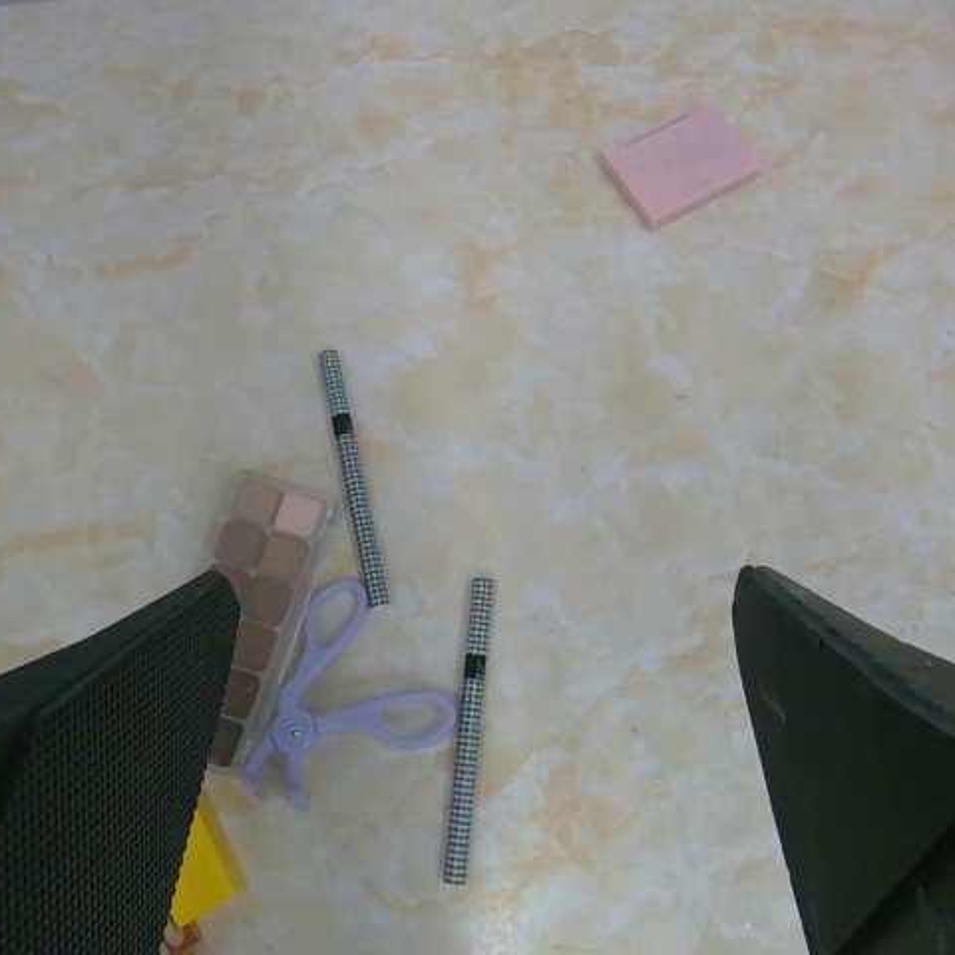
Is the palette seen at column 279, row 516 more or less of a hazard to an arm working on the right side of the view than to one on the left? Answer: Less.
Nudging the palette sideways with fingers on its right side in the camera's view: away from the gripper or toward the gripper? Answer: Away from the gripper.
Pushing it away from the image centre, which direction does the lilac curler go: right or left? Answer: Left.
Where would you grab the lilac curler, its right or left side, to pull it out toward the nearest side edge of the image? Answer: Left.
